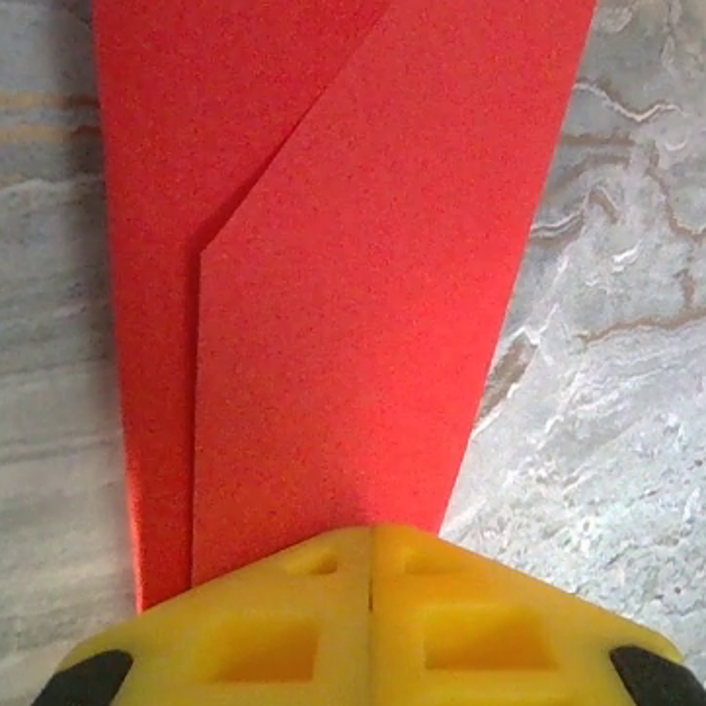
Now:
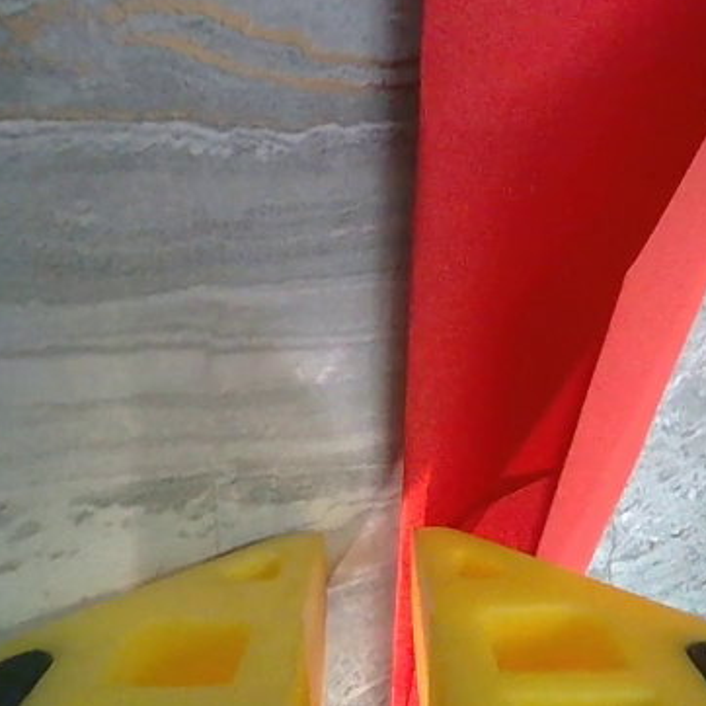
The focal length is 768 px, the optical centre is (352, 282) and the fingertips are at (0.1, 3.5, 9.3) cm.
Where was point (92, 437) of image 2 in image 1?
out of view
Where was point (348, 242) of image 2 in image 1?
[81, 321]
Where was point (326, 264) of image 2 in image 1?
[54, 350]
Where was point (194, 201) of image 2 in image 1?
out of view
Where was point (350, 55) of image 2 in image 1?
[48, 95]
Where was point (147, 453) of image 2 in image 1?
out of view
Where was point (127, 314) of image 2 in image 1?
out of view
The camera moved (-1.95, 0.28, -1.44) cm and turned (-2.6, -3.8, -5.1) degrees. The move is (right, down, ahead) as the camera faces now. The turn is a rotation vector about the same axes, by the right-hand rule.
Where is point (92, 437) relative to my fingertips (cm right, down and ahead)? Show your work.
Match in image 1: out of view, so can't triangulate
Estimated depth: about 7.4 cm
Right of the camera = (x - centre x) * depth / focal length = (92 - 352) * 7.4 / 768 = -2.5 cm
Down from the camera = (y - centre y) * depth / focal length = (437 - 282) * 7.4 / 768 = 1.5 cm
Offset = (right, down, depth) - fingertips = (-2.5, 1.5, 7.4) - (0.1, 3.5, 9.3) = (-2.6, -2.0, -1.9) cm
Between the fingers? no
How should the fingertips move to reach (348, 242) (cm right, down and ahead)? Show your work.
Match in image 1: (81, 321)
Lens distortion: small
Without the rotation = (81, 321) rotated by (2.6, 3.8, 5.1) degrees = (136, 264)
Parallax in x = 136 - 348 = -212 px
Pixels from centre = 136 - 352 = -216 px
Depth = (focal length * move right - pixels from centre * move ahead) / parallax = (768 * (-1.95) - (-216) * (-1.44)) / (-212) = (-1497.6 - 311.04) / (-212) = -1808.64 / (-212) = 8.5 cm
Right of the camera = (x - centre x) * depth / focal length = (348 - 352) * 8.5 / 768 = 0.0 cm
Down from the camera = (y - centre y) * depth / focal length = (242 - 282) * 8.5 / 768 = -0.4 cm
Offset = (right, down, depth) - fingertips = (0.0, -0.4, 8.5) - (0.1, 3.5, 9.3) = (-0.1, -3.9, -0.8) cm
Between the fingers? no
